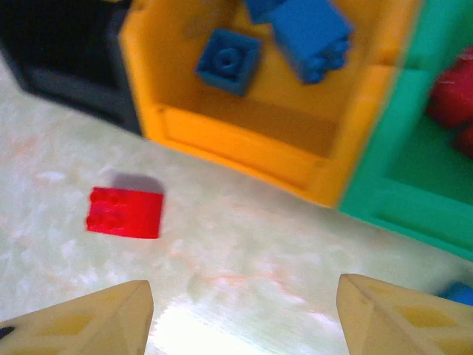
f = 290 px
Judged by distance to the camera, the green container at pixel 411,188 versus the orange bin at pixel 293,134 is closer.
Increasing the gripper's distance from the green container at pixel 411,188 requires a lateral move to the left.
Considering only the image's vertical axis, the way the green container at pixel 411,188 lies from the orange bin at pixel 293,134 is down.
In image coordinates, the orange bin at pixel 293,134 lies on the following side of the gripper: right.
